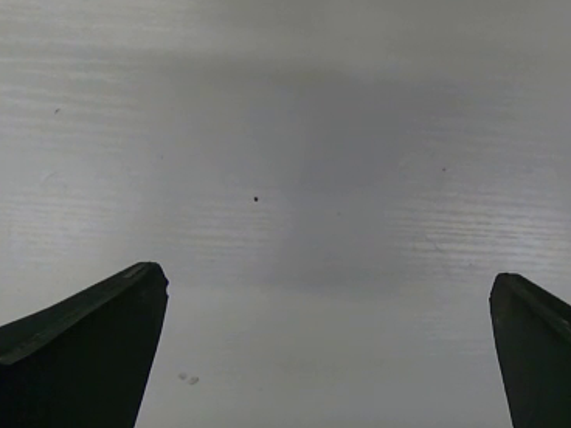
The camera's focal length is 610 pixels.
> For this image, determine the depth of the spot at pixel [284, 124]. Don't use digits.
Nine inches
> How far away from the viewer does the spot at pixel [34, 247] sit? Don't use digits.
Ten inches
> How much distance separates the camera from the spot at pixel [200, 182]? Don't use digits.
Nine inches
> How far does the spot at pixel [540, 284] sit from the spot at pixel [56, 241]? Don't use digits.
Eight inches
> What is the direct line distance between the spot at pixel [284, 124] and the spot at pixel [41, 214]? Don't use digits.
Four inches
